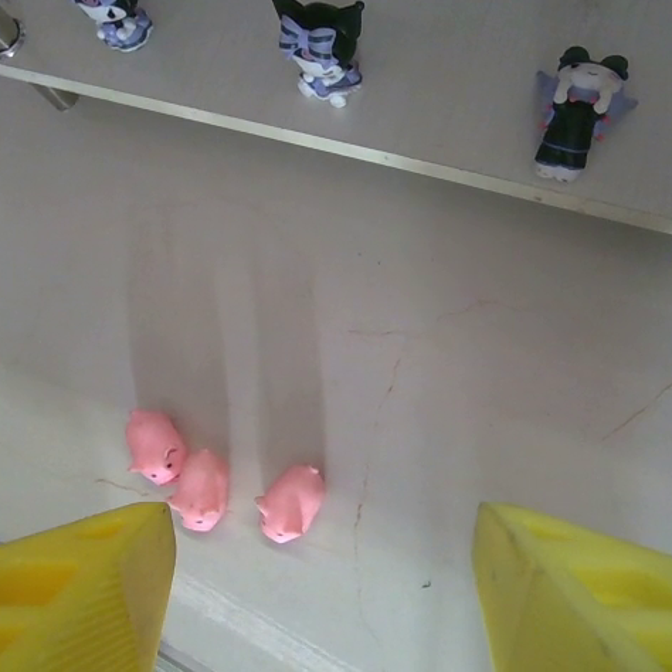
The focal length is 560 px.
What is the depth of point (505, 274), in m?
0.338
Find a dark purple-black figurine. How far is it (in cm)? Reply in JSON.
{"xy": [125, 26], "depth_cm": 32.5}
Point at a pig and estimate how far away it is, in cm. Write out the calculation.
Pixel: (288, 508)
Edge pixels: (262, 531), (321, 478)
Apparent span = sqrt((321 - 262)^2 + (531 - 478)^2) = 79 px
Actual span: about 4.5 cm
Depth = focal length * actual span / apparent span = 560 * 4.5 / 79 = 31.9 cm
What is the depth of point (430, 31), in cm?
30.9
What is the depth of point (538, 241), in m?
0.339
